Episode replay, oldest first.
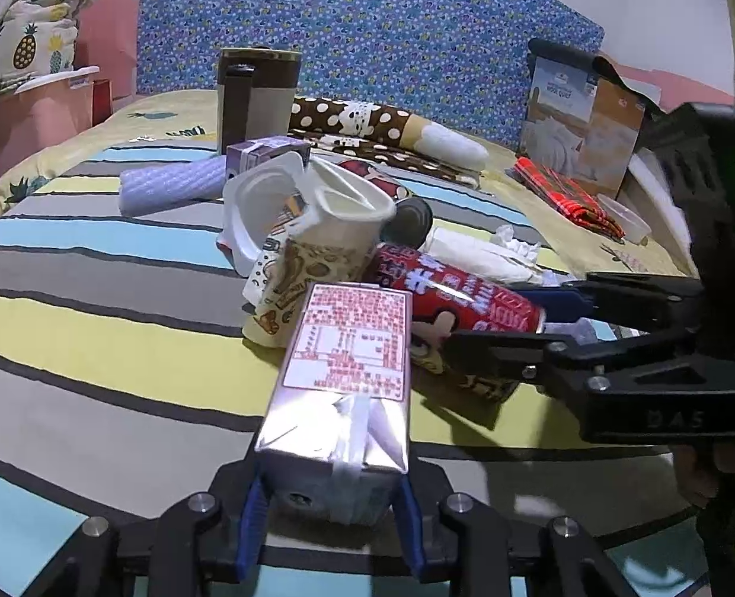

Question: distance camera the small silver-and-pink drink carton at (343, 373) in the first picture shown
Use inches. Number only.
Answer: 3.9

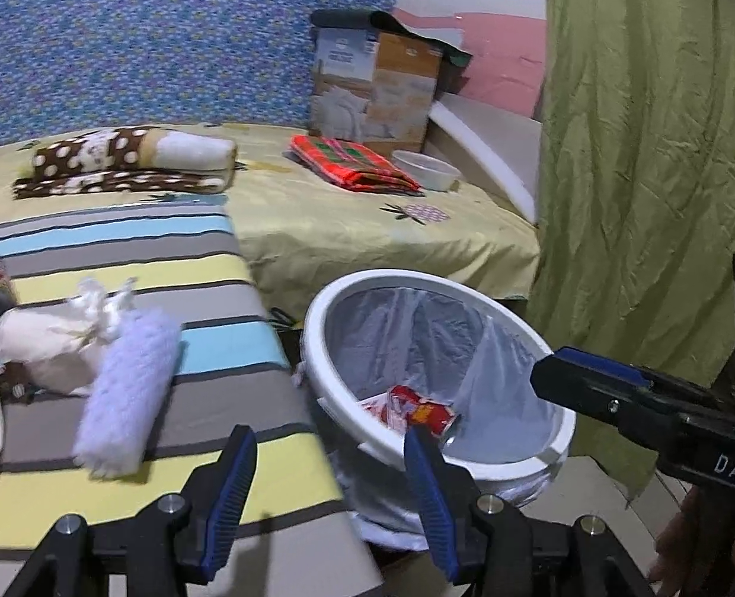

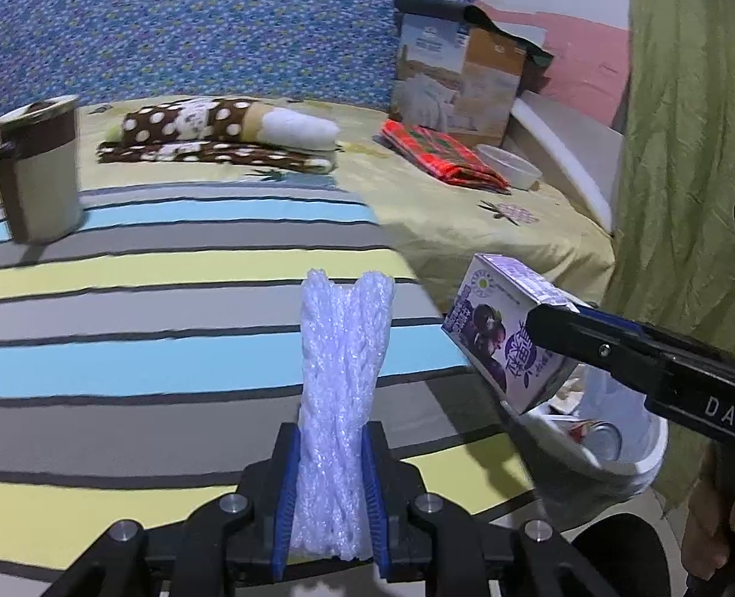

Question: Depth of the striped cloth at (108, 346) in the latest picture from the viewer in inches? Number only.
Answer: 7.5

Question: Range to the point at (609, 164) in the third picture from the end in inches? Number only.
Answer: 43.1

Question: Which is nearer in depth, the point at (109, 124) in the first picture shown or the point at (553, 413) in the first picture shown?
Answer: point at (553, 413) in the first picture shown

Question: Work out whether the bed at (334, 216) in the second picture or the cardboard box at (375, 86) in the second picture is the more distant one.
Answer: cardboard box

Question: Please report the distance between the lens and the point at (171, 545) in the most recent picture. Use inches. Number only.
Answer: 2.2

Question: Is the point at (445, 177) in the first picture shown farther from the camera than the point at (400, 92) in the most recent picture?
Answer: No

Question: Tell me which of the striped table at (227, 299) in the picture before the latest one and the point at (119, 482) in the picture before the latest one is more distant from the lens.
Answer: striped table at (227, 299) in the picture before the latest one

